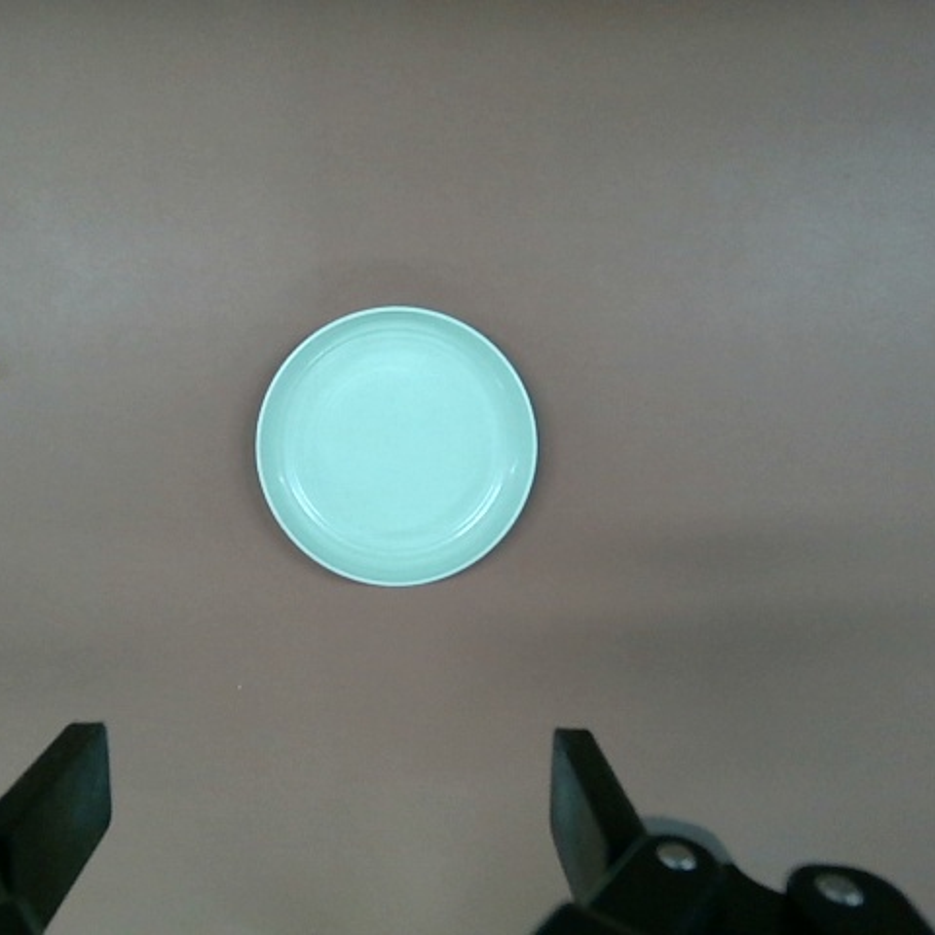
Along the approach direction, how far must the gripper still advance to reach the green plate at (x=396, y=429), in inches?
I'd say 15.6 in.
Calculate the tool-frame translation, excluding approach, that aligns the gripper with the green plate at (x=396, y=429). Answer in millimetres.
It's 22 mm to the right and 44 mm up in the gripper's frame.
